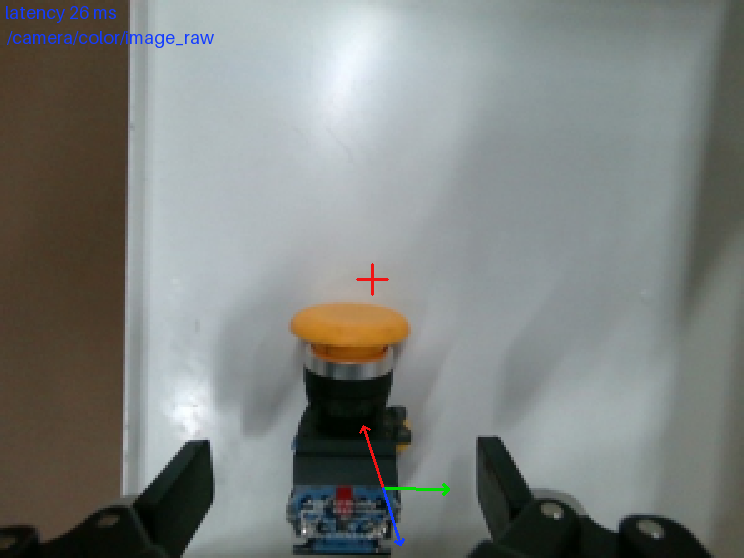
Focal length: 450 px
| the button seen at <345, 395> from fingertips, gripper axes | 0.2 centimetres right, 2.7 centimetres up, 2.2 centimetres back. |
